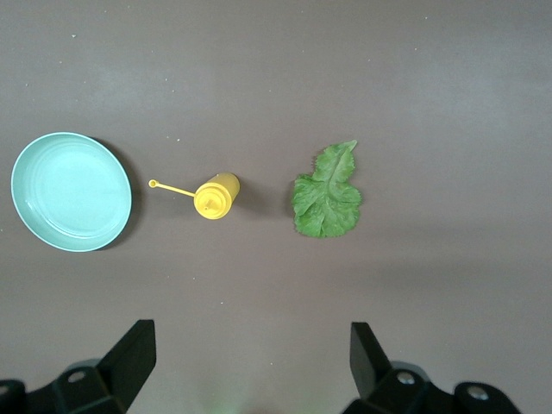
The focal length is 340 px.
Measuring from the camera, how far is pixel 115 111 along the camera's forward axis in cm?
53.9

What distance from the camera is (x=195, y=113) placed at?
0.537 metres

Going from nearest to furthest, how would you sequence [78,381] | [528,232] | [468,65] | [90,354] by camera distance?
1. [78,381]
2. [468,65]
3. [528,232]
4. [90,354]

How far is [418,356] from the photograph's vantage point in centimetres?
61.5

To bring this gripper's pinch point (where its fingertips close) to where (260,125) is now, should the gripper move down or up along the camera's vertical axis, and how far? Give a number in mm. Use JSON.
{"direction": "up", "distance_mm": 194}

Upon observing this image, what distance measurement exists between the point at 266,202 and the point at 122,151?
0.252m

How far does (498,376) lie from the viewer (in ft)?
2.032

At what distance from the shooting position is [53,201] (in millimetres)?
564

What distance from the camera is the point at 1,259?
0.595 metres

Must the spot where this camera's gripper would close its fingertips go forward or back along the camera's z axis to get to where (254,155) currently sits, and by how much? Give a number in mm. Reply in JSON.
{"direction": "forward", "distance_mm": 385}

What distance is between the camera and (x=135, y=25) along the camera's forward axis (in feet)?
1.684

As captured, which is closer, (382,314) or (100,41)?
(100,41)

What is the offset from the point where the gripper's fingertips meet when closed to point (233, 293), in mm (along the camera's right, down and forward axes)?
(-70, 93, 435)

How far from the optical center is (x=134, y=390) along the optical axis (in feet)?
0.425

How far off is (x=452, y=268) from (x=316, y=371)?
0.312 m

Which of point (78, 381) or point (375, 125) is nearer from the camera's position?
point (78, 381)

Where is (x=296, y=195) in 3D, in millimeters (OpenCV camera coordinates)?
(29, -21, 545)

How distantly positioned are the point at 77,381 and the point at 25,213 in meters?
0.583

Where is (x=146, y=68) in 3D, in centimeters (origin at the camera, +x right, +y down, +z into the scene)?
(-20.9, -22.2, 52.5)

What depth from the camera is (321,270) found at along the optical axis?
58.6 cm

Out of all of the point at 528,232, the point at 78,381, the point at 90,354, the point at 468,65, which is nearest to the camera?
the point at 78,381

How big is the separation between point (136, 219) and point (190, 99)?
223mm

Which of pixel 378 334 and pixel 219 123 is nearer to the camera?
pixel 219 123

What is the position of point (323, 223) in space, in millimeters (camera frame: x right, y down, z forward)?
(75, 26, 561)

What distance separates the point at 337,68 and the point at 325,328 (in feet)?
1.463

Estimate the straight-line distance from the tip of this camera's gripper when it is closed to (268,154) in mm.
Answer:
412

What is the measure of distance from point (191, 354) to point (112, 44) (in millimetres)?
553
